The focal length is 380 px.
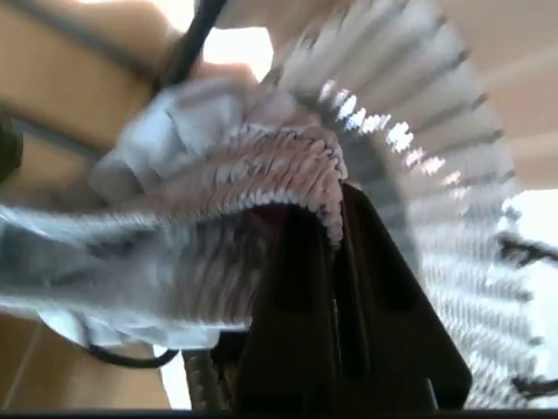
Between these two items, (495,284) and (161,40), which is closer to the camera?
(495,284)

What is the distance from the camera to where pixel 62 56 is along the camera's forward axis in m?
0.563

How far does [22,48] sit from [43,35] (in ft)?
0.110

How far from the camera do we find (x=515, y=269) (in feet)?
1.219

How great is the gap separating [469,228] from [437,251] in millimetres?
48

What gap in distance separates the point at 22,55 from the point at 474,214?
63.0 centimetres

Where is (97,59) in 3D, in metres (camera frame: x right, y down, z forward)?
(-0.274, -0.226, 0.580)

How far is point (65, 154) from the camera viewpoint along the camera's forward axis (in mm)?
573

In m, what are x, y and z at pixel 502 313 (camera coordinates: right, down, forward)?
(0.242, 0.113, 0.391)

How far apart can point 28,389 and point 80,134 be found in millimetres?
369

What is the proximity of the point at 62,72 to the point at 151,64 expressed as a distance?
127 millimetres

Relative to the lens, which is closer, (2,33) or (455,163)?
(455,163)

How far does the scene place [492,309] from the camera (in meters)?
0.401

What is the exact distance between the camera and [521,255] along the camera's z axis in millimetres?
363

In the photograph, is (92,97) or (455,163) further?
(92,97)

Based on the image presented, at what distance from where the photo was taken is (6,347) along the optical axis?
1.740 feet

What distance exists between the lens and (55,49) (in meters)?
0.559

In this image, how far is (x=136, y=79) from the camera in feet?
1.970

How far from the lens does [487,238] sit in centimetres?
38.5

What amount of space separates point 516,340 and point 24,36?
73.3 cm

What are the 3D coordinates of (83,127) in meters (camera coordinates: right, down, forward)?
(-0.295, -0.123, 0.581)
